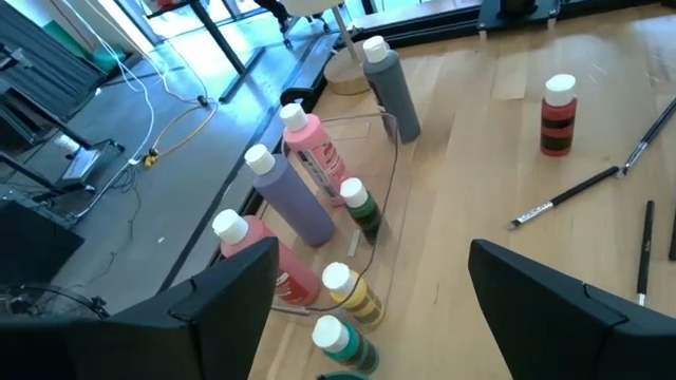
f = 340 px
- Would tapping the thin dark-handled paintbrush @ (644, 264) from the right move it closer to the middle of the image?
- Yes.
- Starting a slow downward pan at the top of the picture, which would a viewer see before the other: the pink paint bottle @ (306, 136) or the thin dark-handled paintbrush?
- The pink paint bottle.
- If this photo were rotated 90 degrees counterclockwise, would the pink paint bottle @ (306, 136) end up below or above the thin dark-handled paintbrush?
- Below.
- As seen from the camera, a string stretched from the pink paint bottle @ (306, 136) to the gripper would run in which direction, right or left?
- Right.
